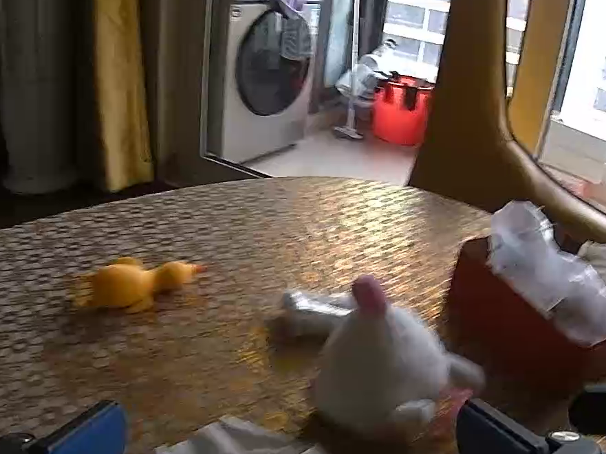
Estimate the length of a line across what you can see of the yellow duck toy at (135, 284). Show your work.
True span ~ 4.8 cm
Endpoints: (134, 312), (137, 260)
Apparent span = sqrt((137 - 134)**2 + (312 - 260)**2) = 52 px
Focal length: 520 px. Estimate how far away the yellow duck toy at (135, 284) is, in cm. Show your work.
Depth = focal length * true span / apparent span = 520 * 4.8 / 52 = 48.0 cm
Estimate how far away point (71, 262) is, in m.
0.513
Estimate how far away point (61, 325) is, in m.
0.430
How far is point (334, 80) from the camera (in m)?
2.608
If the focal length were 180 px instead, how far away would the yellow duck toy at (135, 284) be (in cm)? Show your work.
Depth = focal length * true span / apparent span = 180 * 4.8 / 52 = 16.6 cm
